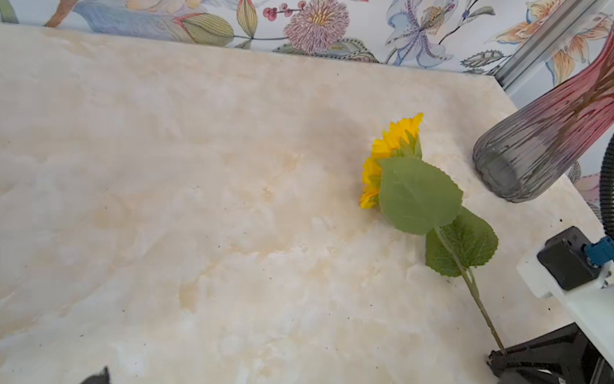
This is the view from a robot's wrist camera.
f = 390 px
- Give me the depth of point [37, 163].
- 28.3cm
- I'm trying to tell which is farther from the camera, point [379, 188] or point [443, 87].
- point [443, 87]
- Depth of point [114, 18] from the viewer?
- 39.1cm
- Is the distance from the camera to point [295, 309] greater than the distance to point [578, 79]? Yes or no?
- no
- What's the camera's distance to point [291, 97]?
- 44.5cm
